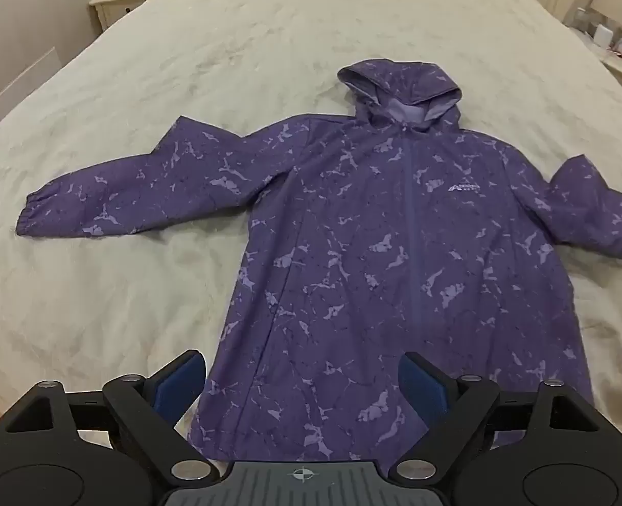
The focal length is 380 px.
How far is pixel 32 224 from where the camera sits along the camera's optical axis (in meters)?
0.446

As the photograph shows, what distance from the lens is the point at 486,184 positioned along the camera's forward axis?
1.774 ft

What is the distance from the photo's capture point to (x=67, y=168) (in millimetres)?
524

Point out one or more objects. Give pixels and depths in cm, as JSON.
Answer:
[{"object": "purple patterned hooded jacket", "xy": [389, 256], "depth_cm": 46.2}, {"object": "cream bed", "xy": [256, 31], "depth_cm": 82.3}]

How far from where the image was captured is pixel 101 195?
478 millimetres

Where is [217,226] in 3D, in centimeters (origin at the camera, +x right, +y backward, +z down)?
(-12.0, -48.1, -3.4)

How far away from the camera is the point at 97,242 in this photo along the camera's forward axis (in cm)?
45.2

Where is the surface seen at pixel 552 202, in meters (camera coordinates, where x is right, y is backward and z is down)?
(0.371, -0.498, -0.082)

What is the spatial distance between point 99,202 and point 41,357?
23.0 cm

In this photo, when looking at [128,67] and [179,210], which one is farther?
[128,67]

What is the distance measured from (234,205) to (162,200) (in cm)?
10.2

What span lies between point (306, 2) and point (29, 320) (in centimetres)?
104.2

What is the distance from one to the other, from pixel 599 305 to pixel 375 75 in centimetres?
55.3

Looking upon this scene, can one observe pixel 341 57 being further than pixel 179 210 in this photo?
Yes

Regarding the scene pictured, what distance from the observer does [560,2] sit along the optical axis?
4.179 ft

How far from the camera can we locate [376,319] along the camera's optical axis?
0.413m

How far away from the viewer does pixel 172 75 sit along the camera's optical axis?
0.693 meters

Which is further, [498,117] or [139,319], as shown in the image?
[498,117]
